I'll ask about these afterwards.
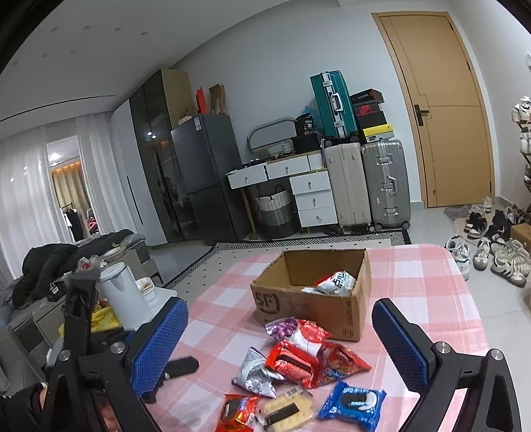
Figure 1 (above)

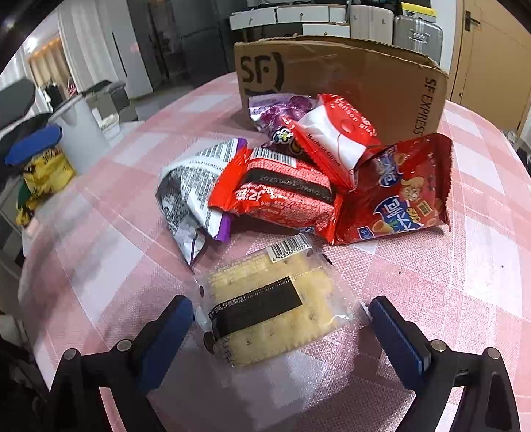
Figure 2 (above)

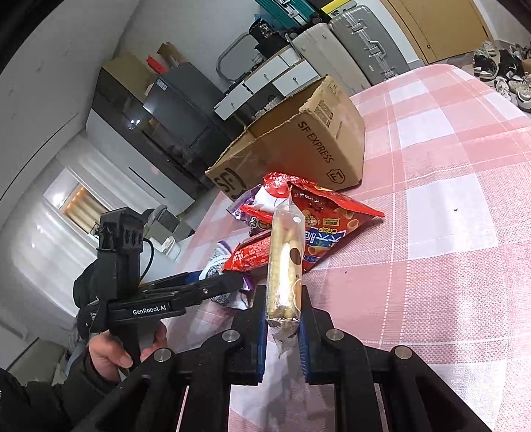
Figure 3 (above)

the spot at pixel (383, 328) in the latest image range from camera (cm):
11.9
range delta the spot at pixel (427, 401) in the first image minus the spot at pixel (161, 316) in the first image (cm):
-5.0
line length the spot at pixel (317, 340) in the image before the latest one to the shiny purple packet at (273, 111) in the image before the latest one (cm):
16.3
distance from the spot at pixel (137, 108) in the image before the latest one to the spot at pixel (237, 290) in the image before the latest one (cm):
297.6
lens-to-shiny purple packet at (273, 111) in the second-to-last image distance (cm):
16.6
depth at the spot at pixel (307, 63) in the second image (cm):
15.3
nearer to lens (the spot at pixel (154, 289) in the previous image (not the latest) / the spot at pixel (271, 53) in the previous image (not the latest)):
spot at pixel (154, 289) in the previous image (not the latest)
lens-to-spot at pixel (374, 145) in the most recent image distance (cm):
26.3
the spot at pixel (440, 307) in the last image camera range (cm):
9.8
